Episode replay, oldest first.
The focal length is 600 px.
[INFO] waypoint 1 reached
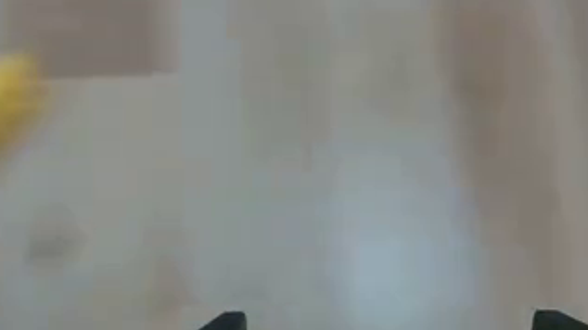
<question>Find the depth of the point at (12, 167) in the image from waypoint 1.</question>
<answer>approximately 17.1 centimetres</answer>
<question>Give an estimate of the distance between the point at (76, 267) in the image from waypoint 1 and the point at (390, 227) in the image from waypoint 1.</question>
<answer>approximately 8.9 centimetres</answer>
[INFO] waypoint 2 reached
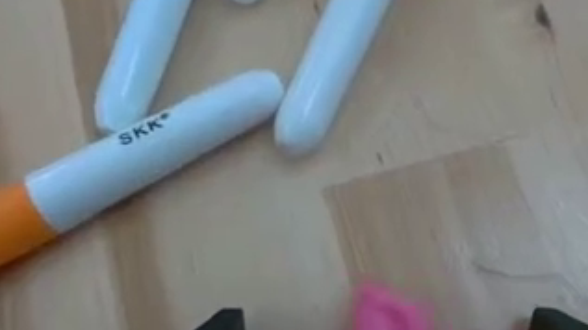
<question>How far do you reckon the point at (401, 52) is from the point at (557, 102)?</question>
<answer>approximately 3.3 centimetres</answer>
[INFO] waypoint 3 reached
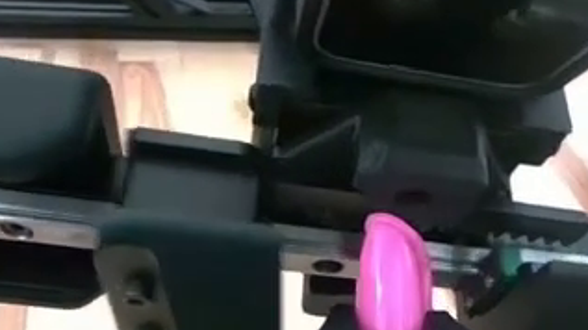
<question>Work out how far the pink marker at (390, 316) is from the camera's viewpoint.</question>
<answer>approximately 9.6 centimetres</answer>
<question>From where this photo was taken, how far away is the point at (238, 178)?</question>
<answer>approximately 11.1 centimetres</answer>
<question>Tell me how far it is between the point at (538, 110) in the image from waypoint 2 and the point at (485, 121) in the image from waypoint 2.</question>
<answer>approximately 1.1 centimetres</answer>
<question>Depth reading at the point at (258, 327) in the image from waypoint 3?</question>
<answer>approximately 9.7 centimetres</answer>
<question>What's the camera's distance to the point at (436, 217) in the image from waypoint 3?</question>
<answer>approximately 11.7 centimetres</answer>
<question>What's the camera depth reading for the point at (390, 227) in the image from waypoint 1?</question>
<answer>approximately 18.0 centimetres</answer>
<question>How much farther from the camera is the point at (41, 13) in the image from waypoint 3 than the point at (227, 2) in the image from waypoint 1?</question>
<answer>29.0 centimetres</answer>
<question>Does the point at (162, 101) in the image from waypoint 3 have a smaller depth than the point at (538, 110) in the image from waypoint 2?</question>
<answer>no</answer>
